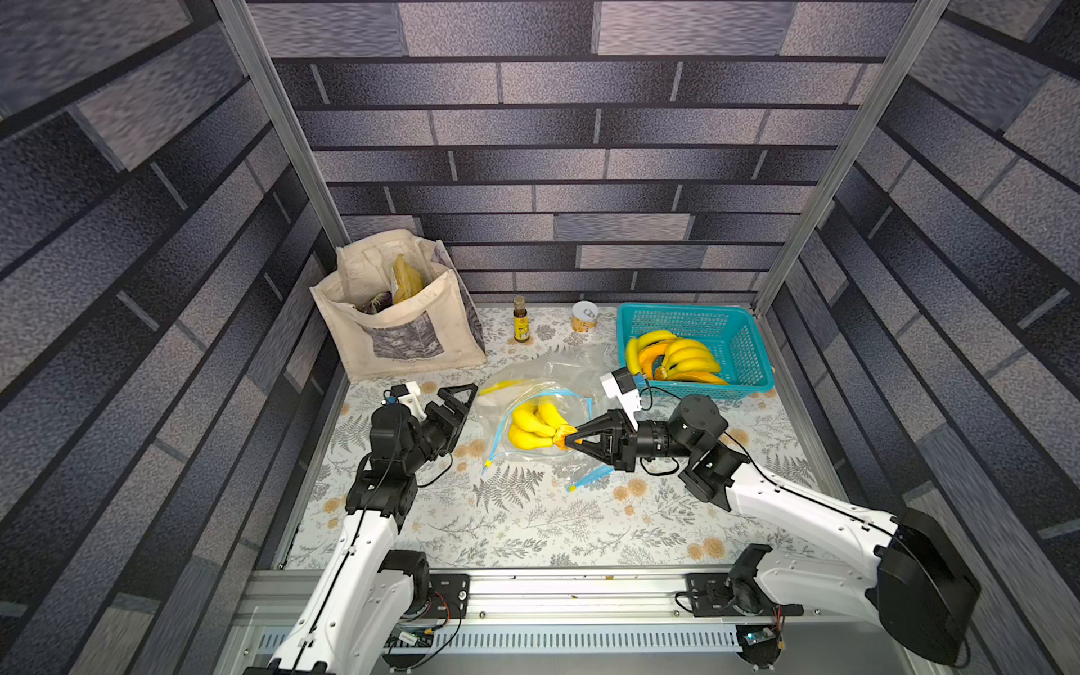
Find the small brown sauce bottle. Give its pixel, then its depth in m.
(521, 315), 1.081 m
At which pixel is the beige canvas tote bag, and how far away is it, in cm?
(396, 304), 85.6 cm
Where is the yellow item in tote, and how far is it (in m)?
(410, 280), 0.969 m
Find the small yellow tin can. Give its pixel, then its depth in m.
(584, 313), 1.137 m
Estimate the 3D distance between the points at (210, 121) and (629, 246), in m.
0.907
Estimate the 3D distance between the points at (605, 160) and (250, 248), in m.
0.753
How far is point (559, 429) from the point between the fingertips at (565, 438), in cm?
1.8
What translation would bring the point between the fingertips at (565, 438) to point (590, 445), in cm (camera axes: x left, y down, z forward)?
-4.0, 1.4, 1.2
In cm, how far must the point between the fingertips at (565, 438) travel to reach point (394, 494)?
26.1
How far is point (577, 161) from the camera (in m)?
0.938
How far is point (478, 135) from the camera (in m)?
0.890
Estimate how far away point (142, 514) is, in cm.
56.1
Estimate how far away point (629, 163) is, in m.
0.951
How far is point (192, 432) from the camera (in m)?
0.639
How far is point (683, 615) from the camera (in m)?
0.737
